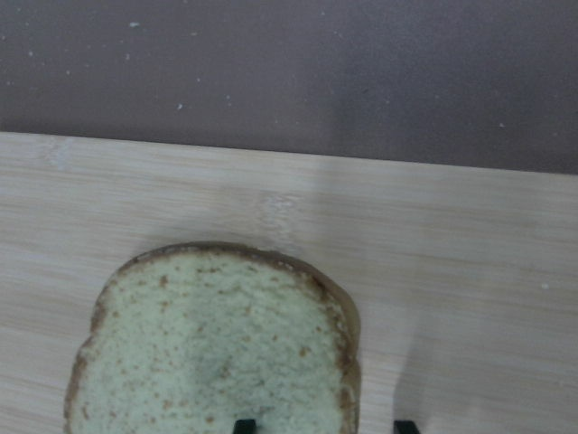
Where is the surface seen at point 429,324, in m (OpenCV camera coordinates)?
(0.052, 0.041, 0.157)

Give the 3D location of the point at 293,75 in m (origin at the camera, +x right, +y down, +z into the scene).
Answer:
(0.001, -0.064, 0.191)

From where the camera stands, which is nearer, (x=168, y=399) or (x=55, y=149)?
(x=168, y=399)

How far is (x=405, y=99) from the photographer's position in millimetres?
179

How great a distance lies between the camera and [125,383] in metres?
0.160

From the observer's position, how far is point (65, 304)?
7.44 inches

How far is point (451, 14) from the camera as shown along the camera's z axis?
0.585 feet

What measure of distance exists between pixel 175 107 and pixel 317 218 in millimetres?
91

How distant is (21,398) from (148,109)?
0.479 ft

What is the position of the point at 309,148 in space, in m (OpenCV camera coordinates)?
(0.009, -0.030, 0.186)

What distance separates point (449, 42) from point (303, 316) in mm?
129

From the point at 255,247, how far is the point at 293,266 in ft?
0.084

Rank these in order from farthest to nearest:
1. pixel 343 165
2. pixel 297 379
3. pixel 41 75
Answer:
pixel 41 75 > pixel 343 165 > pixel 297 379

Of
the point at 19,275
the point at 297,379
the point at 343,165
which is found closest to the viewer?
the point at 297,379

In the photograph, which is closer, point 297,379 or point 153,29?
point 297,379

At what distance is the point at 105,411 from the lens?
0.528 ft

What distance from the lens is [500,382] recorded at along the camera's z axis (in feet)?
0.493

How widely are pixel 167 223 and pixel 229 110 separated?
0.060m

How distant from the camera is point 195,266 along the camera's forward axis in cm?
15.9

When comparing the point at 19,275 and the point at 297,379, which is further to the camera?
the point at 19,275

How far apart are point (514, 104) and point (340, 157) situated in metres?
0.074

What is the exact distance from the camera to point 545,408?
0.480 ft

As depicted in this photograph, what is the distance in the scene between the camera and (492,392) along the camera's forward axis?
0.493 feet
